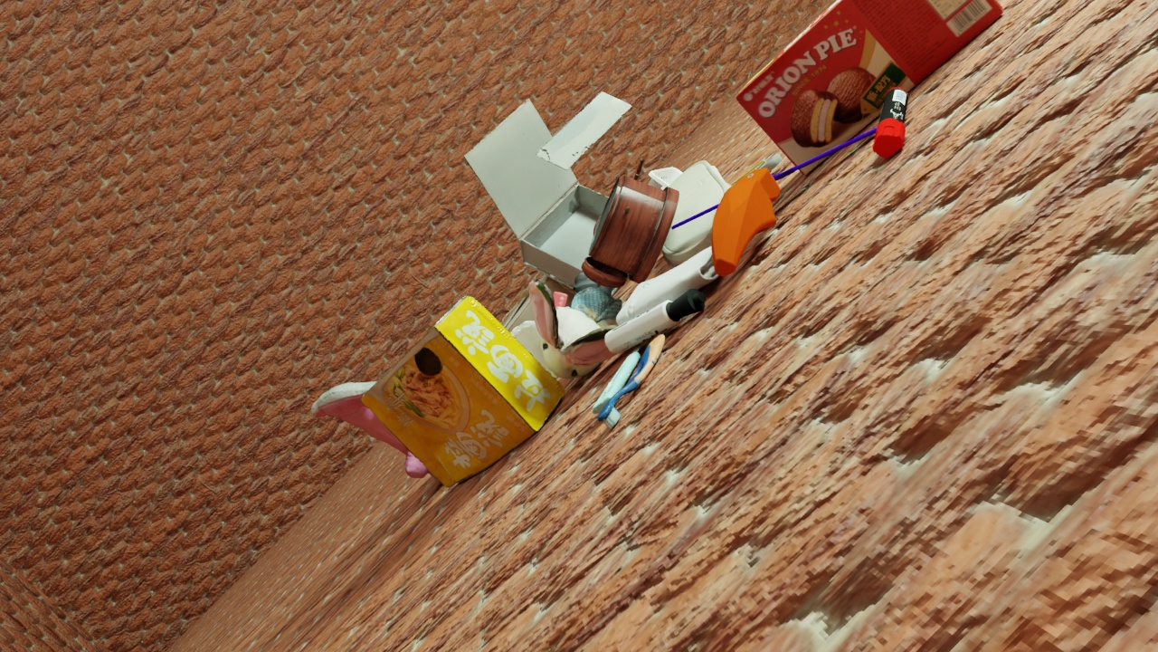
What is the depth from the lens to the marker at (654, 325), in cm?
80.0
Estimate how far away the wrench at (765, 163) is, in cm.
113.8
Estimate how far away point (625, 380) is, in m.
0.720
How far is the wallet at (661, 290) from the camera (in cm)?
84.4
